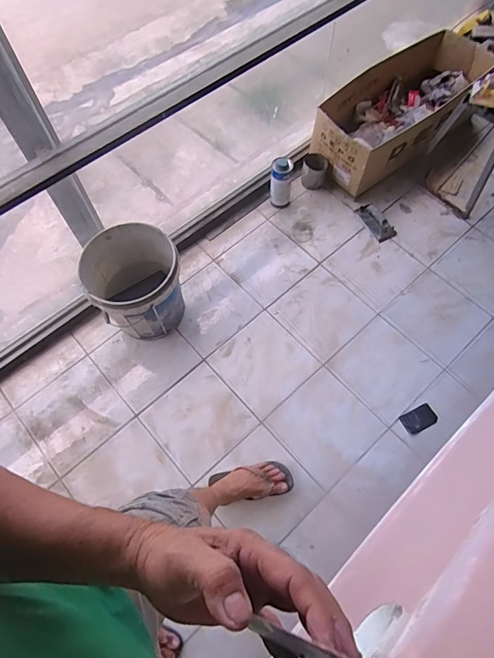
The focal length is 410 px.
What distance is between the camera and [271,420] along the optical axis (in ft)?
4.58

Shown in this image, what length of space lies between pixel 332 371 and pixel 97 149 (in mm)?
1003

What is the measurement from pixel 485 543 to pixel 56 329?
1.46 metres

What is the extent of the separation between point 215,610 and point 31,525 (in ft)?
0.55

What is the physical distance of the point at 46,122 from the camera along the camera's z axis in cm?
103.8

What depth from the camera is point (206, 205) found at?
5.709 feet

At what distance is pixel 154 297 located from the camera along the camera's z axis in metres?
1.24

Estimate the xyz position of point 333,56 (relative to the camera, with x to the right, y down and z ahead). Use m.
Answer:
(0.328, -1.035, 1.557)

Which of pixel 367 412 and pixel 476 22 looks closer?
pixel 367 412

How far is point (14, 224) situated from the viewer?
2.39m

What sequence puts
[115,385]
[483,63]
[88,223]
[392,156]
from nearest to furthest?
[88,223], [115,385], [392,156], [483,63]

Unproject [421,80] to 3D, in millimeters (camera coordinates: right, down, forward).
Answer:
(805, -1149, 1894)

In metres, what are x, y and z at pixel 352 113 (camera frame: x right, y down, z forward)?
(0.469, -0.956, 1.821)

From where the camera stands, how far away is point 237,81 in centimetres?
253.2

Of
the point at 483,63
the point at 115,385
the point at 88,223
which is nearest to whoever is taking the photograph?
the point at 88,223

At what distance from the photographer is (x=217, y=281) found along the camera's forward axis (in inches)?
64.72

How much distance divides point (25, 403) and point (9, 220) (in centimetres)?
142.2

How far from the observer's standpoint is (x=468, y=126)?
6.226ft

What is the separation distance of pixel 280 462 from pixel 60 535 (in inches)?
42.10

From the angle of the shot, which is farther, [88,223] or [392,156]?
[392,156]

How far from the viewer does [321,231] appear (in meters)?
1.71

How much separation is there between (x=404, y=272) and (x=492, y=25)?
4.977 ft

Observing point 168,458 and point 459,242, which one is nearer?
point 168,458
